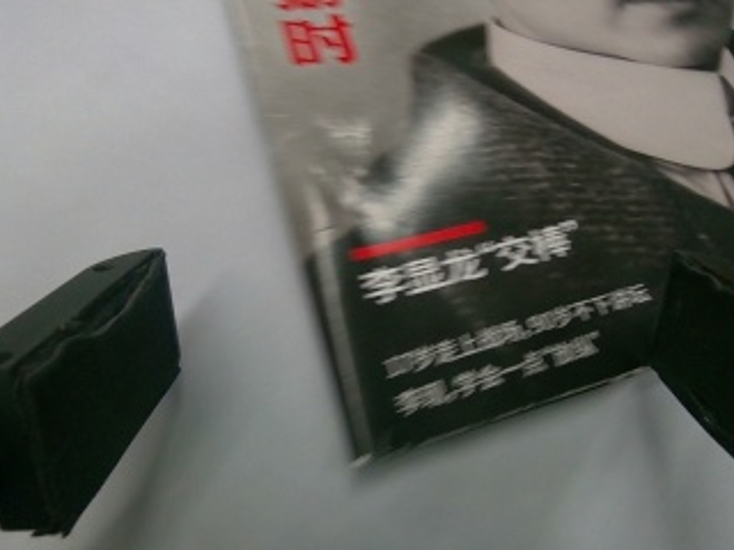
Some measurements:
Measure how far the surface at (579, 470) and the surface at (191, 491) are from each other.
A) 0.081 metres
B) 0.177 metres
A
How far away from the viewer does the surface at (579, 470) sit?
A) 0.106 metres
B) 0.059 metres
C) 0.192 metres
A
At what distance from the camera does the surface at (170, 489) appear?
A) 0.099 metres
B) 0.060 metres
A
Camera distance of the surface at (83, 79)?
A) 1.212 metres
B) 0.129 metres
C) 0.272 metres
D) 0.574 metres
B
I want to know how far the surface at (44, 246) is from the camera.
A) 0.112 metres
B) 0.229 metres
A
Can you estimate how far the surface at (615, 411) is from the surface at (170, 489)?
A) 0.047 metres
B) 0.096 metres
B
